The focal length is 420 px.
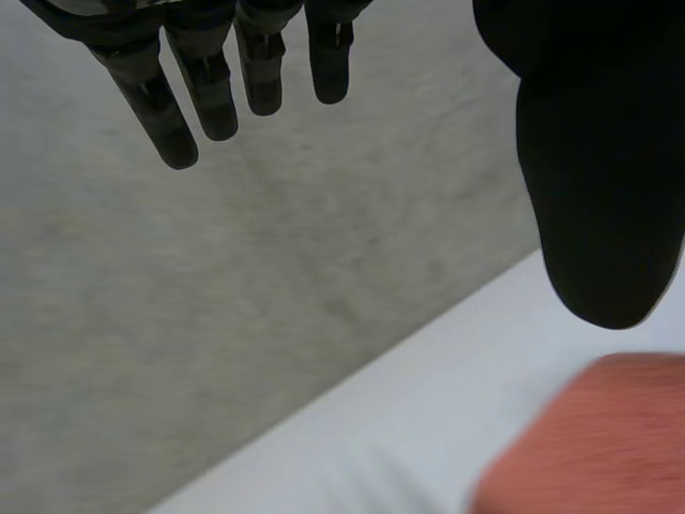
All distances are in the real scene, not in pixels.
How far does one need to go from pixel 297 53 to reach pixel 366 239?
1.056 ft

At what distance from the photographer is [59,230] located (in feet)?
1.859

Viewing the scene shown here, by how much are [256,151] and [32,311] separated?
377mm

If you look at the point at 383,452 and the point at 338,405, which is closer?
the point at 383,452

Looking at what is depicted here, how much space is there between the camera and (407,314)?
704 mm

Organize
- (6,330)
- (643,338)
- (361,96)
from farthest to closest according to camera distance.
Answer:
(361,96) > (6,330) > (643,338)

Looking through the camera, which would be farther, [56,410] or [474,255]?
[474,255]

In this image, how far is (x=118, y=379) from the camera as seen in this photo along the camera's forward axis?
0.576m

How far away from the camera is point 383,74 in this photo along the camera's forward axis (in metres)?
0.717

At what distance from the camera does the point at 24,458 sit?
1.773ft

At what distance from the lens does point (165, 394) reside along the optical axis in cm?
59.2

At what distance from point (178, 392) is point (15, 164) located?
37.9 cm

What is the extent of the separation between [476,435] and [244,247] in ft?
1.374

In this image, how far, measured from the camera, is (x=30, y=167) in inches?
22.10

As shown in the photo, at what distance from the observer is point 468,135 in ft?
2.486

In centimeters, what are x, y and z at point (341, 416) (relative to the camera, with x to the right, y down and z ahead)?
(-0.2, 19.9, 53.7)

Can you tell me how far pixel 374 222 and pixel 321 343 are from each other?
0.214 metres

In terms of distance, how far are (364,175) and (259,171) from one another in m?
0.171

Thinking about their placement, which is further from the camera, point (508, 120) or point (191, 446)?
point (508, 120)

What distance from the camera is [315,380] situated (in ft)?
2.145

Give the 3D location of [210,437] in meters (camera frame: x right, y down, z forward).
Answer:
(-0.193, 0.256, 0.605)

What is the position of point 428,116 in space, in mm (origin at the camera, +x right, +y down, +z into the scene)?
(150, -254, 737)

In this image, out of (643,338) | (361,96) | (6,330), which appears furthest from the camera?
(361,96)
